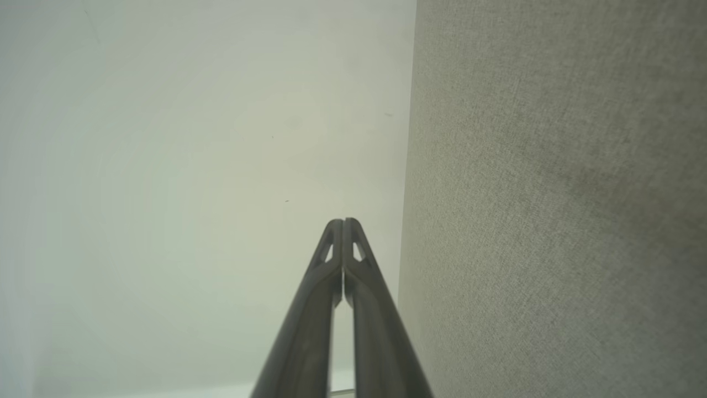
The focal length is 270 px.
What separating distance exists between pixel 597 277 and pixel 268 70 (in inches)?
19.15

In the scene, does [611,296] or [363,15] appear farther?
[363,15]

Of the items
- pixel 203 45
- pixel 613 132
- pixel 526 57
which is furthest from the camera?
pixel 203 45

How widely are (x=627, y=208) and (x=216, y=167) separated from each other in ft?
1.78

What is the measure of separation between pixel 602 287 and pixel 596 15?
12.3cm

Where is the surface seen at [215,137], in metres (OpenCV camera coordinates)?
(-0.244, -0.146, 0.472)

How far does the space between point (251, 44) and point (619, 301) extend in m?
0.52

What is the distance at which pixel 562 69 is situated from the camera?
0.434 feet

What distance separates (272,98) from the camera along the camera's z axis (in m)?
0.46

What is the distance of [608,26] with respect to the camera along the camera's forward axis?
0.351 ft

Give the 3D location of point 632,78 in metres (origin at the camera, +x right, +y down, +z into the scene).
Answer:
(0.110, -0.056, 0.100)

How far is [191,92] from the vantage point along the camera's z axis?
44.1 cm

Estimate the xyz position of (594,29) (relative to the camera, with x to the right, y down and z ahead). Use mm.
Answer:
(107, -85, 113)

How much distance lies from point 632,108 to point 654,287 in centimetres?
7.1

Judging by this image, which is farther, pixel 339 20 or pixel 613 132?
pixel 339 20

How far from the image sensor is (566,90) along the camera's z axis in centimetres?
13.1

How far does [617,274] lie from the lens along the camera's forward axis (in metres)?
0.11

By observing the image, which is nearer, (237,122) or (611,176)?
(611,176)

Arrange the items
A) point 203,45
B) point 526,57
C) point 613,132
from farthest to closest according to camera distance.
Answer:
point 203,45, point 526,57, point 613,132

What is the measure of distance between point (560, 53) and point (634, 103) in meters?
0.05

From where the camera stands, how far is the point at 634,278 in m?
0.11

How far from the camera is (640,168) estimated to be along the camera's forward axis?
10.1 centimetres

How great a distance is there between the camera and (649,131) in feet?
0.32
